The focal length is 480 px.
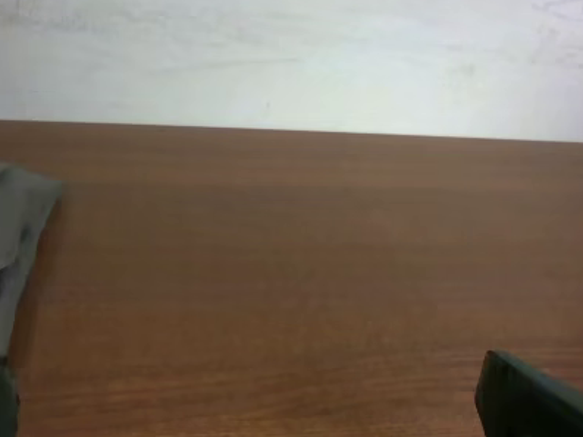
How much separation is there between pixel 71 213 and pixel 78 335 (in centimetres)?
15.0

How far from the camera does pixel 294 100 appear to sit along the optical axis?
626 millimetres

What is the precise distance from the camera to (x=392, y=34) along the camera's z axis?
607 mm

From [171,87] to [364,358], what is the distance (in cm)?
41.2

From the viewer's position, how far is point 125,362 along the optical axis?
0.965 ft

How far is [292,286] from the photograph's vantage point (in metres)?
0.382

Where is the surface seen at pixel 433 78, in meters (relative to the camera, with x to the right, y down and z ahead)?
(0.189, -0.188, 0.652)

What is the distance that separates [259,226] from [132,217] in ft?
0.381

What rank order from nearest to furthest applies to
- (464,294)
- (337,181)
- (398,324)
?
(398,324), (464,294), (337,181)

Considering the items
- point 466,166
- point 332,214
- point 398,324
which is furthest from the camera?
point 466,166

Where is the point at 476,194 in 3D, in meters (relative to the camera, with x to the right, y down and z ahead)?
(0.211, -0.028, 0.565)

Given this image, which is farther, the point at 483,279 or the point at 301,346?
the point at 483,279

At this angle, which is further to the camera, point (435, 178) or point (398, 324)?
point (435, 178)

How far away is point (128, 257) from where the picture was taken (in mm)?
379

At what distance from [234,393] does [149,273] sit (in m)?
0.125

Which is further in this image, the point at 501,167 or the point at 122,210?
the point at 501,167

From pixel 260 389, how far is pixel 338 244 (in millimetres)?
178

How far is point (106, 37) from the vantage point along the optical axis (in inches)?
20.98

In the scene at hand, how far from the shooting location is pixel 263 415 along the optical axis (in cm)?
28.1

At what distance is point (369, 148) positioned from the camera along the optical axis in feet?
2.071

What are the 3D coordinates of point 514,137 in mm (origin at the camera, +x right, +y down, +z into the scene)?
(329, -121, 732)

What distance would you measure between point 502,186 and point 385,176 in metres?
0.145

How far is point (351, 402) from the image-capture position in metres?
0.300
